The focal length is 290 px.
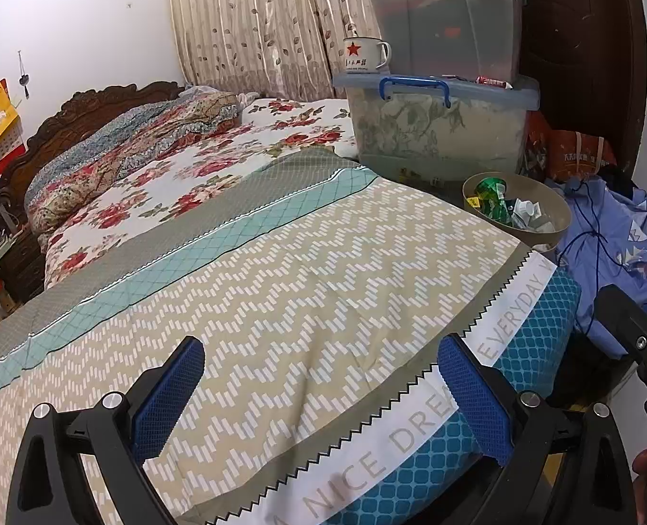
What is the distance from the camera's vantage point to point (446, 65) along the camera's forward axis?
1.570 ft

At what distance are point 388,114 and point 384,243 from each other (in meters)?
0.374

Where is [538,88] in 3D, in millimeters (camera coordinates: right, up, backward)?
(625, 502, -561)

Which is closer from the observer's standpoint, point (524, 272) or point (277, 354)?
point (277, 354)

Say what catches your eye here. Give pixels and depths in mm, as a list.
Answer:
- green wrapper (490, 192): 415 mm
- red-star mug (363, 55): 525 mm
- tan round trash bin (551, 236): 350 mm
- bed (259, 273): 347 mm

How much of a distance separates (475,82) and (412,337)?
1.588 feet

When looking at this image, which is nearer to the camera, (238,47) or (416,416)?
(416,416)

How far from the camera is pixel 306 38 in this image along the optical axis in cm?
116.5

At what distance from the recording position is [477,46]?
0.408 meters

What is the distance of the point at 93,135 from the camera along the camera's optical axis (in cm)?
142.5

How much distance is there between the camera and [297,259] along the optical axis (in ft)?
1.175

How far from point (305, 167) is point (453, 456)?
573 millimetres

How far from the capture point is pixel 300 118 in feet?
4.070

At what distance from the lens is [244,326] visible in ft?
0.934

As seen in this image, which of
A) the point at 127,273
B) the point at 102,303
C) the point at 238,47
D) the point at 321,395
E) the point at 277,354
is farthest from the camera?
the point at 238,47

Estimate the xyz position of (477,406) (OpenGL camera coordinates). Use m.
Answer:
(0.049, -0.046, -0.075)

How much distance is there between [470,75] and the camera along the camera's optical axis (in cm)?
46.2

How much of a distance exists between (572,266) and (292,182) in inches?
25.51
